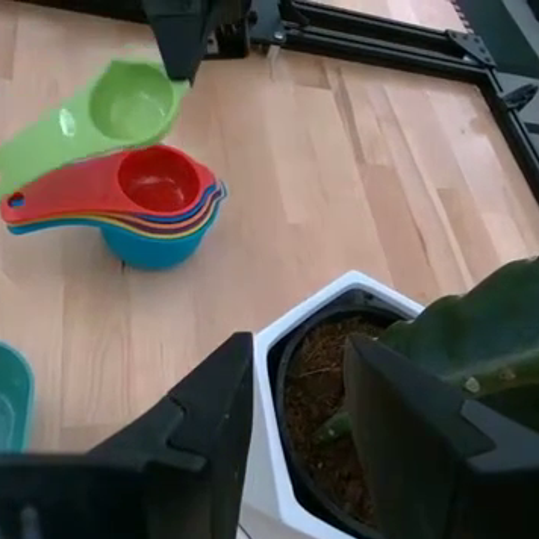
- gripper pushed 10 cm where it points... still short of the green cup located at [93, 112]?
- yep
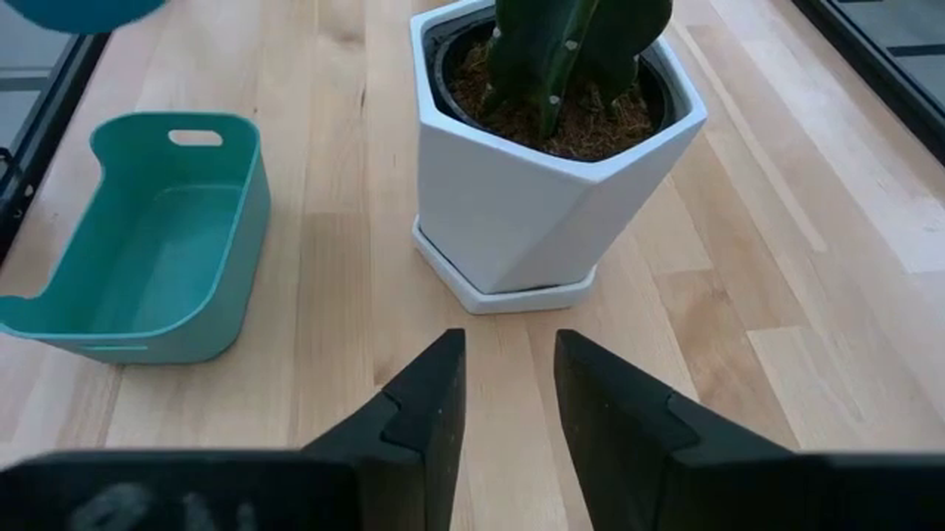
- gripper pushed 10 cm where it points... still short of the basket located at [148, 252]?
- yep
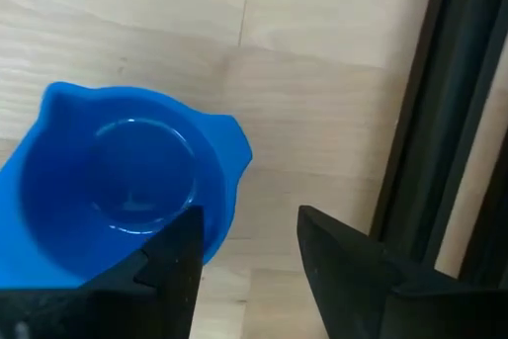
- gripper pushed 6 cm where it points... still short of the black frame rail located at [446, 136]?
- nope
